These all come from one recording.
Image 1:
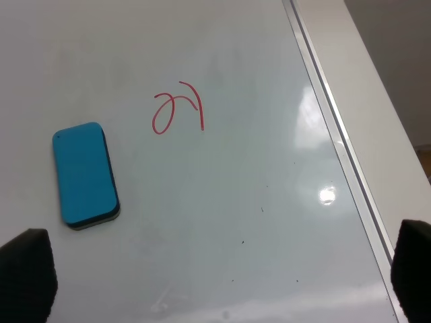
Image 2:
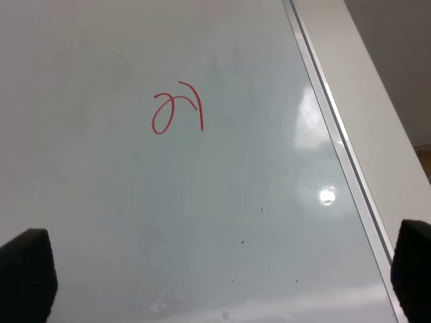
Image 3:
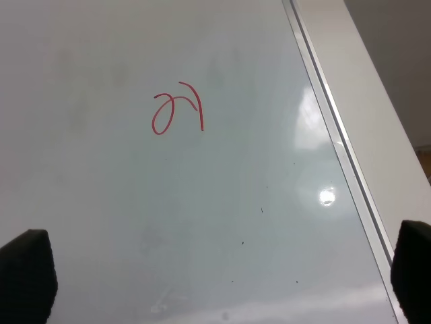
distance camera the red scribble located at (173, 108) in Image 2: 45.8 cm
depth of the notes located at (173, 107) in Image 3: 46.0 cm
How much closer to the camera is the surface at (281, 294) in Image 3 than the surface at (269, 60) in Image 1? 15.8 cm
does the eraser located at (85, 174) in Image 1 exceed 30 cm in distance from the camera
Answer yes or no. yes
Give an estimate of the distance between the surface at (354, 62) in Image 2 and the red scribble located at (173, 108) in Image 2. 22.2 cm
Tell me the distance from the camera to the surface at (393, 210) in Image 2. 37.4 cm
